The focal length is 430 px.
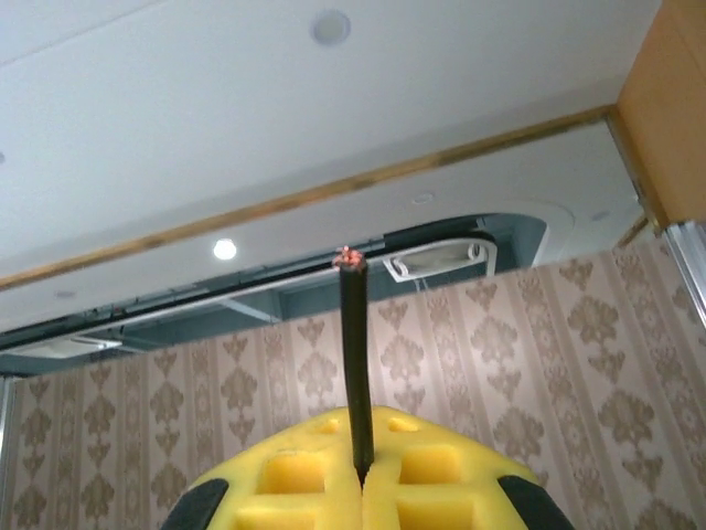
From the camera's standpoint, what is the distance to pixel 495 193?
106.19 inches

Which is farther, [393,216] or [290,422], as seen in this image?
[393,216]

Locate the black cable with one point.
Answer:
(353,377)

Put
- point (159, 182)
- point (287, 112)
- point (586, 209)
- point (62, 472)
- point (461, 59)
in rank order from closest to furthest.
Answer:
point (62, 472) < point (461, 59) < point (287, 112) < point (159, 182) < point (586, 209)

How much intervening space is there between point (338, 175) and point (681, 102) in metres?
1.537

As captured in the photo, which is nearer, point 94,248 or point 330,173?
point 330,173

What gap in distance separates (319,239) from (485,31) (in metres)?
1.716

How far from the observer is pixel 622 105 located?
6.739ft

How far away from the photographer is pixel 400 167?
234.0 centimetres

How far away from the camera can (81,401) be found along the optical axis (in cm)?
79.3

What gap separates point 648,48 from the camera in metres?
1.738

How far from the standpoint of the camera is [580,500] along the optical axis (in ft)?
1.829

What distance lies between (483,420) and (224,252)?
2.557 meters

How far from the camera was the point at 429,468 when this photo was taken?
0.239ft

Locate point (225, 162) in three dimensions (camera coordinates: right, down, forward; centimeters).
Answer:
(-63.4, -49.3, 208.5)

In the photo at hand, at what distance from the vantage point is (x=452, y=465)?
2.73 inches

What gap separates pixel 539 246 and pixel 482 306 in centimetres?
335.1

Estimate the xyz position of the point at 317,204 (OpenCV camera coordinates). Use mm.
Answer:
(-226, -346, 2498)
